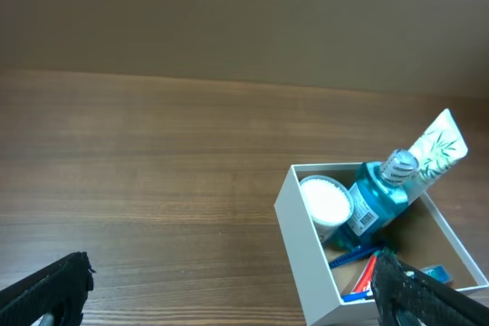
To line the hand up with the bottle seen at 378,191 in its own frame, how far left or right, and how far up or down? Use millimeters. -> right: 182; down: 119
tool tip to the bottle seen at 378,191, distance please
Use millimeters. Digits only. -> 325
